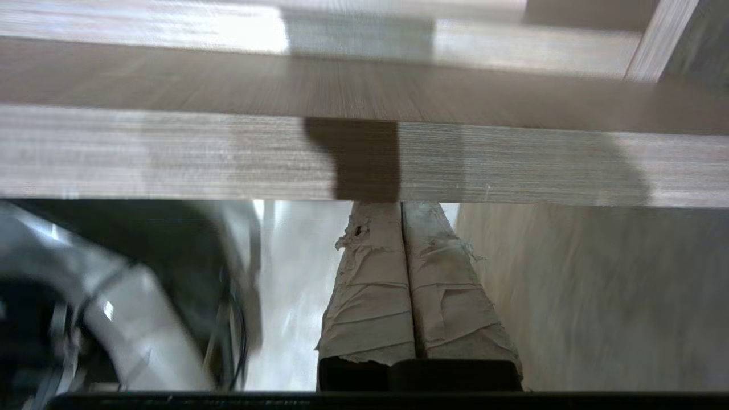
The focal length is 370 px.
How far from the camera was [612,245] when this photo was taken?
339 mm

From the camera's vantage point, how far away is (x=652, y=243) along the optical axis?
29.7 centimetres

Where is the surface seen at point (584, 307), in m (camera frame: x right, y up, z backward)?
(0.223, -0.103, -0.371)

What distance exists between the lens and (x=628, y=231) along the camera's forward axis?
32.3cm

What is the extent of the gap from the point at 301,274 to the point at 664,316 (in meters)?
0.508

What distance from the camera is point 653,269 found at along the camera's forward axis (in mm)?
295

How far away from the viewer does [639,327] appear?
306mm

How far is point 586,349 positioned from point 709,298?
139 millimetres

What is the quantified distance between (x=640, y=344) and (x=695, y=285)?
0.238ft

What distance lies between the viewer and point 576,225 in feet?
1.273

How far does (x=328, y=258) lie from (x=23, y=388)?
0.427 metres

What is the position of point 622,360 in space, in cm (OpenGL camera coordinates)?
(22.7, -13.7, -32.1)

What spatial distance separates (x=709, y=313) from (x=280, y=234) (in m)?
0.545

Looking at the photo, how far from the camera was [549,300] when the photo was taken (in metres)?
0.425

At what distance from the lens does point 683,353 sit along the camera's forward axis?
10.54 inches

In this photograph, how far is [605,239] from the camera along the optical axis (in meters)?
0.348

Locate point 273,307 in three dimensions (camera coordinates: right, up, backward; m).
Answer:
(-0.167, -0.182, -0.657)
